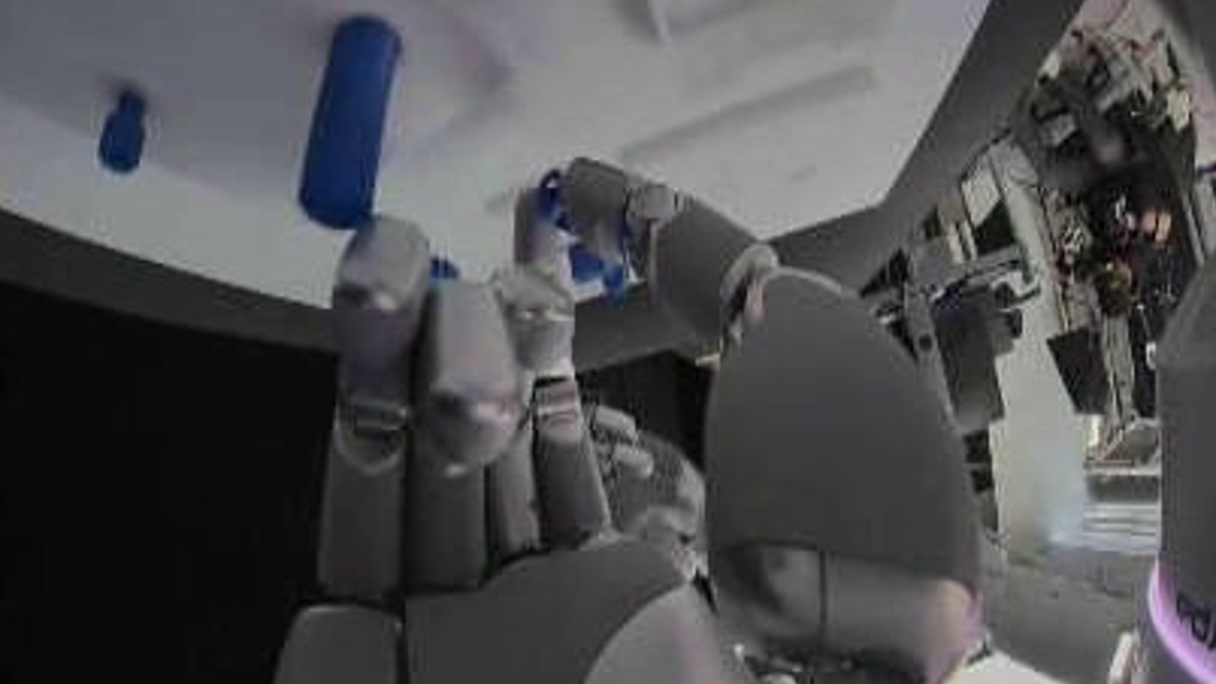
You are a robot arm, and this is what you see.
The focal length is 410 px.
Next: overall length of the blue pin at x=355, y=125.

In the real world, the longest dimension of the blue pin at x=355, y=125 is about 0.040 m.

